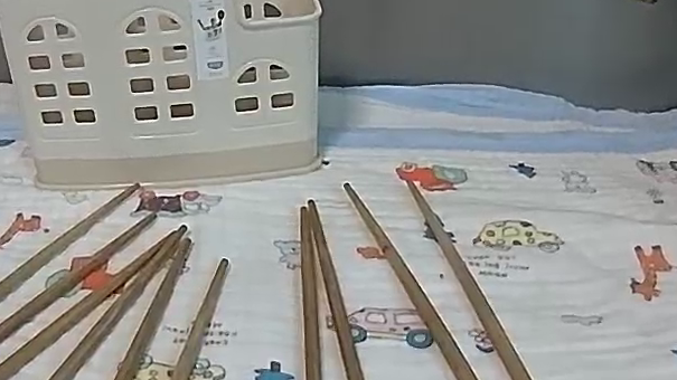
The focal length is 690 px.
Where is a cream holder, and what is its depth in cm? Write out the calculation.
Position in the image: (166, 67)
Endpoints: (13, 77), (317, 53)
Apparent span = sqrt((317 - 13)^2 + (77 - 53)^2) = 305 px
Actual span ≈ 18.7 cm
Distance = focal length * actual span / apparent span = 690 * 18.7 / 305 = 42.3 cm
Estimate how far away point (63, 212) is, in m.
0.429
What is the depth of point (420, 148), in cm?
47.0
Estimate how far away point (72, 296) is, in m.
0.366
